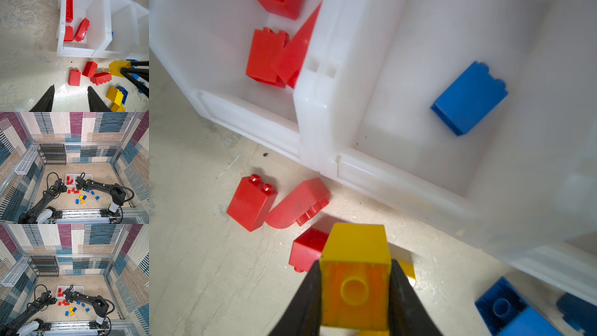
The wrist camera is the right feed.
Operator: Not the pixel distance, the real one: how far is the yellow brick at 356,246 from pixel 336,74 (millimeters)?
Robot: 82 mm
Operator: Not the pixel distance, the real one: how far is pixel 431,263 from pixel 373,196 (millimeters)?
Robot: 82 mm
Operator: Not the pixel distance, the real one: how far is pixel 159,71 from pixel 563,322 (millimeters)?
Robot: 445 mm
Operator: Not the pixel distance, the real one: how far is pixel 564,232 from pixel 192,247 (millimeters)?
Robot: 310 mm
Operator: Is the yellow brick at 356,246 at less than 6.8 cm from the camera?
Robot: no
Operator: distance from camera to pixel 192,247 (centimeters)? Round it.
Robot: 20 cm
